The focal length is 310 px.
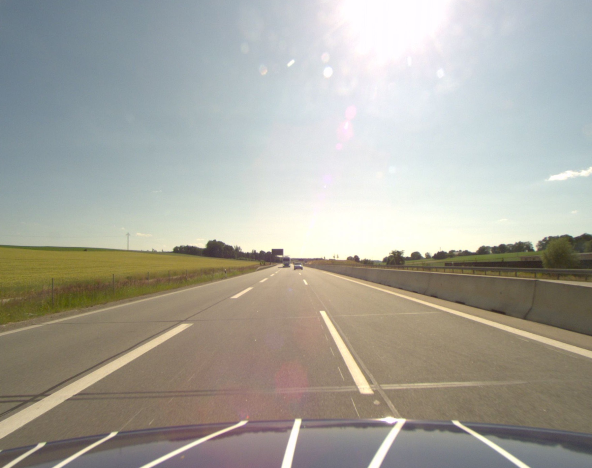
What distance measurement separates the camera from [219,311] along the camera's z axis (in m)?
10.7

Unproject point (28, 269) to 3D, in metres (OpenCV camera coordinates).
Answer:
(-39.74, 5.38, 45.48)

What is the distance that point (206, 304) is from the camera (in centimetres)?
1259

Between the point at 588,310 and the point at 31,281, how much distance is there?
125 ft

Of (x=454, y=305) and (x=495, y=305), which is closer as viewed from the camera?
(x=495, y=305)

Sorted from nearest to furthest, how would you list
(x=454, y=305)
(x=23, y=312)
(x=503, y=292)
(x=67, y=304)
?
(x=503, y=292) → (x=454, y=305) → (x=23, y=312) → (x=67, y=304)

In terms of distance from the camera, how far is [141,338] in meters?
7.06

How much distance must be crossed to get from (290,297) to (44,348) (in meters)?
9.36

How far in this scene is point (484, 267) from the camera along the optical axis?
29.2 metres

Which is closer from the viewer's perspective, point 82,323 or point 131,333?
point 131,333

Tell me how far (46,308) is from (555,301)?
56.0 ft

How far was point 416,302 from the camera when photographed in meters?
11.2

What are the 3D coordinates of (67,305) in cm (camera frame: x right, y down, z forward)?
(-986, 314, 1306)

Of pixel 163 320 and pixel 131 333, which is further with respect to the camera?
pixel 163 320

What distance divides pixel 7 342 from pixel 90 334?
5.57 feet

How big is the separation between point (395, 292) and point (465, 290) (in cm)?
507

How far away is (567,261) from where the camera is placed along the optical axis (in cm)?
7059

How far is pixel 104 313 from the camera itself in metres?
11.0

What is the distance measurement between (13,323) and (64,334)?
433cm

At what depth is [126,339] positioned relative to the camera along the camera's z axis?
6966mm

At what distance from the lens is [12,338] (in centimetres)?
753

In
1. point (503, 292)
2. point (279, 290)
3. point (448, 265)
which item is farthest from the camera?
point (448, 265)

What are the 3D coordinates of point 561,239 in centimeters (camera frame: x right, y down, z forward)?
(6332, 151, 7306)
